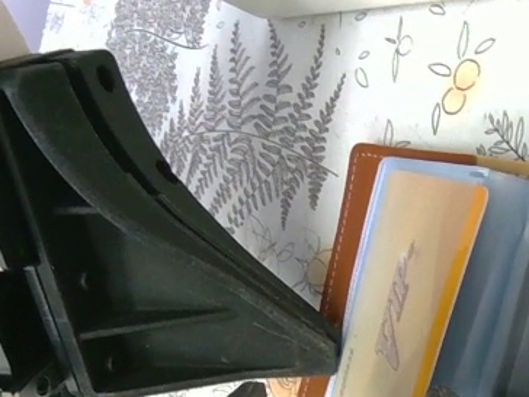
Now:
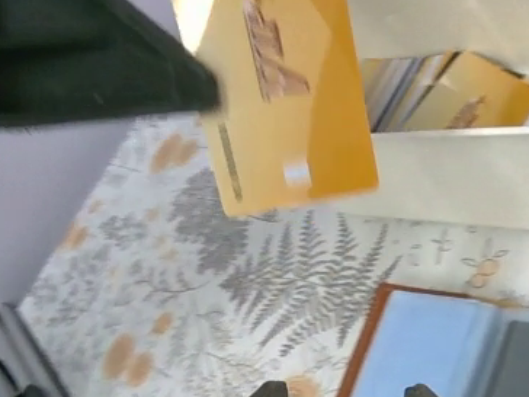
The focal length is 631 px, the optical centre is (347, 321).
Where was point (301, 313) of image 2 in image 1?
[239, 180]
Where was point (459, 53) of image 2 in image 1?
out of view
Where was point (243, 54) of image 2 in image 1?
out of view
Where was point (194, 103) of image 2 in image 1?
moved
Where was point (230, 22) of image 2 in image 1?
out of view
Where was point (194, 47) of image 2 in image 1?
out of view
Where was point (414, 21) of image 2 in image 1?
out of view
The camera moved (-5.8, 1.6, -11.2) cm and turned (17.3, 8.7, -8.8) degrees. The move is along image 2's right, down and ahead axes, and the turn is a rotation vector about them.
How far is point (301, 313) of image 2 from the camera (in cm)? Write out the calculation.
Same point in image 1: (239, 180)
Lens distortion: small
Without the rotation = (239, 180) rotated by (-17.3, -8.7, 8.8) degrees = (150, 349)
Disparity in x = 150 - 301 = -151 px
Pixels from centre = 150 - 347 = -197 px
Depth = (focal length * move right - pixels from centre * move ahead) / disparity = (631 * (-5.8) - (-197) * (-11.2)) / (-151) = (-3659.8 - 2206.4) / (-151) = -5866.2 / (-151) = 38.8 cm
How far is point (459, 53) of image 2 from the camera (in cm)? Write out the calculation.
Same point in image 1: out of view, so can't triangulate
Depth by eye ≈ 34.8 cm
